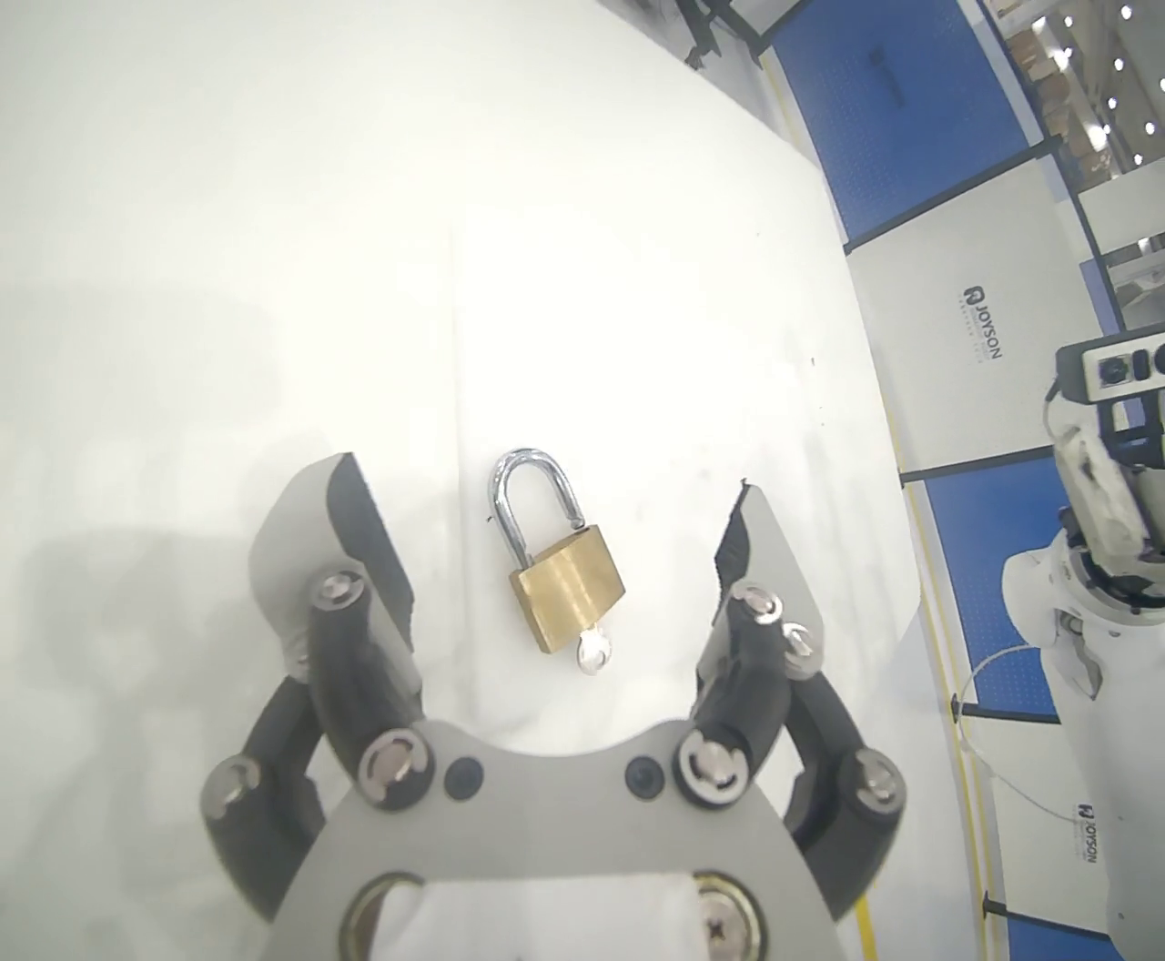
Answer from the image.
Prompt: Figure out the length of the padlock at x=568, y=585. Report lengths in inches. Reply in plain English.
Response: The length of the padlock at x=568, y=585 is about 3.8 inches.

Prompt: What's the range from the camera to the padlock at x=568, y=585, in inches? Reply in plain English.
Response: From the lens, the padlock at x=568, y=585 is about 6.7 inches away.

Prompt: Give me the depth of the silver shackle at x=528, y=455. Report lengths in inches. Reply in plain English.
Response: The range from the camera to the silver shackle at x=528, y=455 is 7.1 inches.

